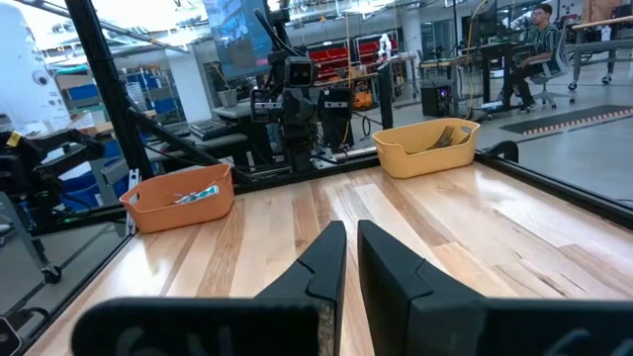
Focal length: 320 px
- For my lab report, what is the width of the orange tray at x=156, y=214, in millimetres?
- Width-wise, the orange tray at x=156, y=214 comes in at 195 mm.
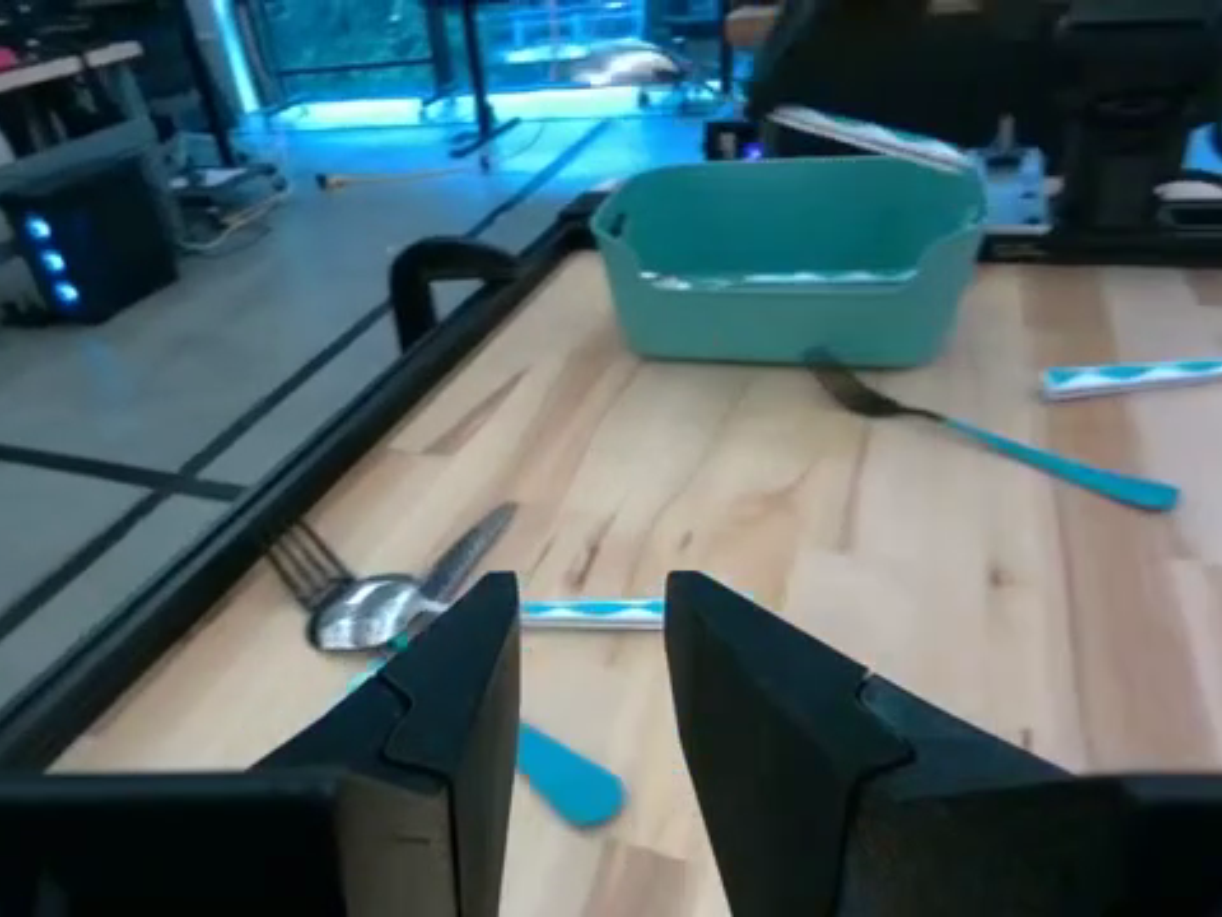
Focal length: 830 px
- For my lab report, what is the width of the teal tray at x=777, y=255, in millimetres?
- Width-wise, the teal tray at x=777, y=255 comes in at 187 mm.
